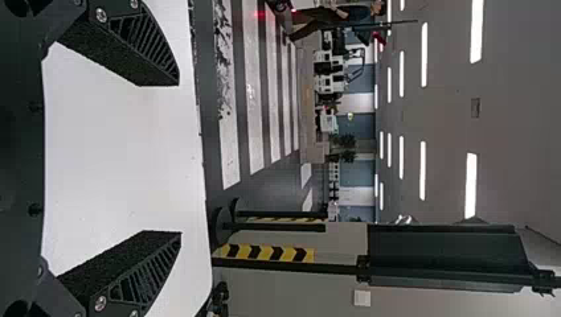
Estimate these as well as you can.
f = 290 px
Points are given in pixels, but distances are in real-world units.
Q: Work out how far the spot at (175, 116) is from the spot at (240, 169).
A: Close to 2425 mm.
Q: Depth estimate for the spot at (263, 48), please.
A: It's roughly 3825 mm from the lens.
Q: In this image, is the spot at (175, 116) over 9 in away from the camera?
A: Yes
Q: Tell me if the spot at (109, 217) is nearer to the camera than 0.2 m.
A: No
